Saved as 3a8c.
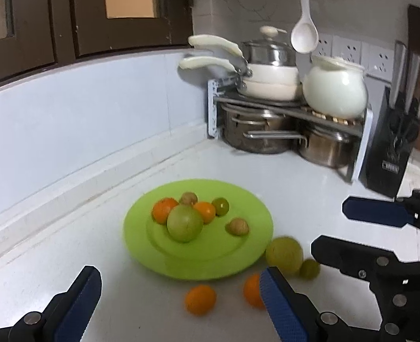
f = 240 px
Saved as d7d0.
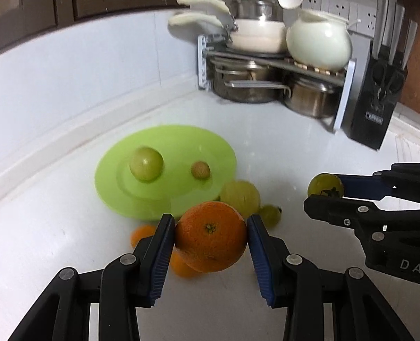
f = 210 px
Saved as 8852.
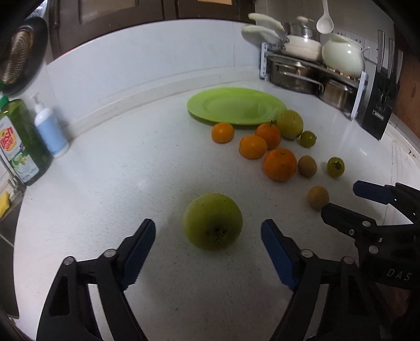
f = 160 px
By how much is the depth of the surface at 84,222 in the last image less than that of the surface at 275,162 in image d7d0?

0.186 meters

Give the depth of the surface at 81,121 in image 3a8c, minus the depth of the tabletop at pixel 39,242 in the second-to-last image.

0.161 meters

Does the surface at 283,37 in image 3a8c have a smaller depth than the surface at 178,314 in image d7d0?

nope

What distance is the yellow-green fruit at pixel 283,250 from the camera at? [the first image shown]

~0.266 meters

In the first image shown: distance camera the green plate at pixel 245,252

~0.300 meters

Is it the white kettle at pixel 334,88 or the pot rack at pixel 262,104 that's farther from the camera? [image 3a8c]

the pot rack

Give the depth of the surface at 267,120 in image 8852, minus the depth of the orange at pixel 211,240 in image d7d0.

0.163 meters

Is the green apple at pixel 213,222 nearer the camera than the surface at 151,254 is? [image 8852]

yep

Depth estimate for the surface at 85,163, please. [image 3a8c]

~0.409 meters

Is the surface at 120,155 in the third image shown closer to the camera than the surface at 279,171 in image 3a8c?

yep

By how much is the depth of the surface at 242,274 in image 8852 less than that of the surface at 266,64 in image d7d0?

0.310 meters

